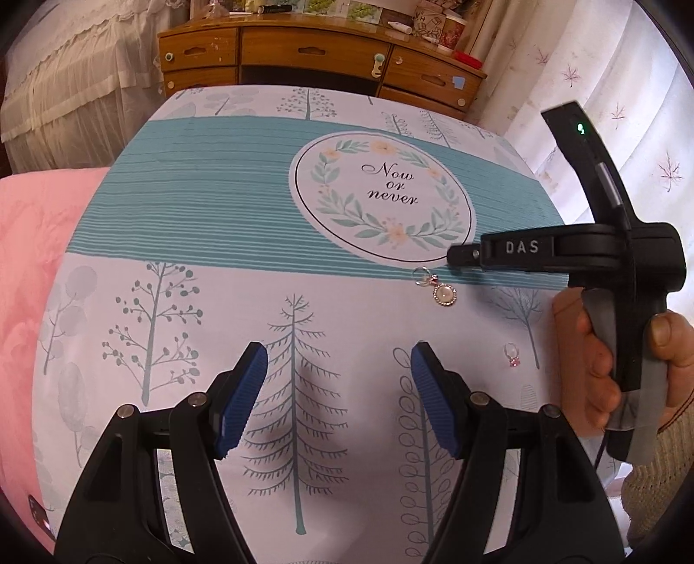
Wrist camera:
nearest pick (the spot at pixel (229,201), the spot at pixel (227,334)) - The spot at pixel (227,334)
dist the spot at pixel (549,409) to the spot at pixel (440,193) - 257 millimetres
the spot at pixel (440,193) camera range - 275 millimetres
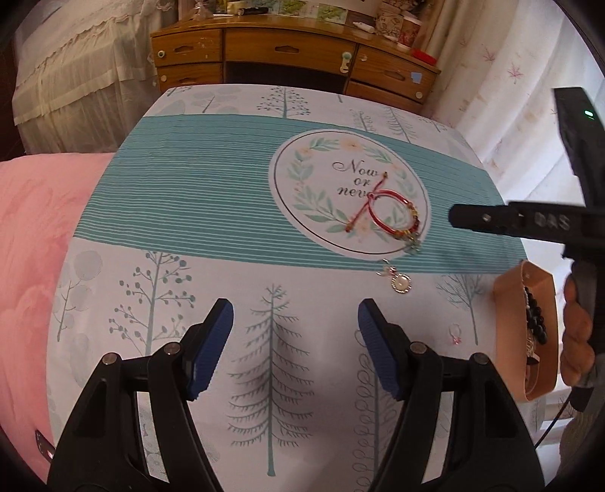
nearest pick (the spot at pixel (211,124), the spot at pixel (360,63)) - The spot at pixel (211,124)
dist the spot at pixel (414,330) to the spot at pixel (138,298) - 247 millimetres
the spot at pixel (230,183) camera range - 237 millimetres
